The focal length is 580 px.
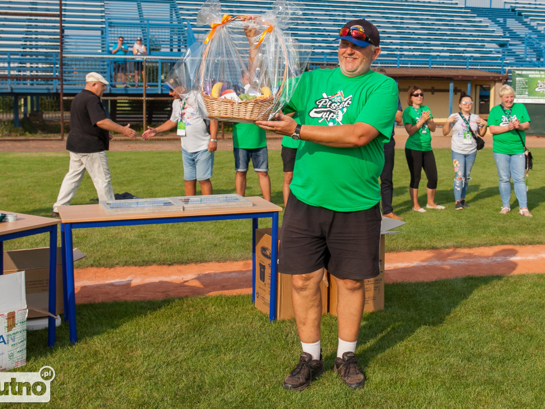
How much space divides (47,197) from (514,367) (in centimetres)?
785

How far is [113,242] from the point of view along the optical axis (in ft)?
22.3

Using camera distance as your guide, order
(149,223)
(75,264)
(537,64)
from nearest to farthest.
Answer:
(149,223)
(75,264)
(537,64)

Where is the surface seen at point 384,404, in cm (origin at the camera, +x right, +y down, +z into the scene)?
(63, 112, 323)

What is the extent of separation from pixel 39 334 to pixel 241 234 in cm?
346

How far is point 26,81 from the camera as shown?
21.4 metres

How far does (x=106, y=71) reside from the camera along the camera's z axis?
2137 centimetres

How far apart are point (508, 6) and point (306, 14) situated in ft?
54.6

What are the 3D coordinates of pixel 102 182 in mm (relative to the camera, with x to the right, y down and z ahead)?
(-2235, -288, 7528)

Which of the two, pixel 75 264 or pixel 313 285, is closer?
pixel 313 285

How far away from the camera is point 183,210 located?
419 cm

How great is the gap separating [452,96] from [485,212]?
70.7 feet

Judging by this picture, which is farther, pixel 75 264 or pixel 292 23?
pixel 75 264

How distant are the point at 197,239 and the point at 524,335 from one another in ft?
13.0

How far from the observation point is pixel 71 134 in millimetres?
7527

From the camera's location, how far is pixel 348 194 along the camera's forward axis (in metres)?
3.26

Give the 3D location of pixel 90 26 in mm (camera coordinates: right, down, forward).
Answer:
(-8272, -8095, 26016)

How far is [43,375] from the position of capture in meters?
3.47

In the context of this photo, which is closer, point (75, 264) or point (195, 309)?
point (195, 309)

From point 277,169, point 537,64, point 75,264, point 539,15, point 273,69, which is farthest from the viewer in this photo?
point 539,15

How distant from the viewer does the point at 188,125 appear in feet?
25.9

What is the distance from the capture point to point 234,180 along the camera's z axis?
1147cm

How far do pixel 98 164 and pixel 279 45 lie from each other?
15.9 feet
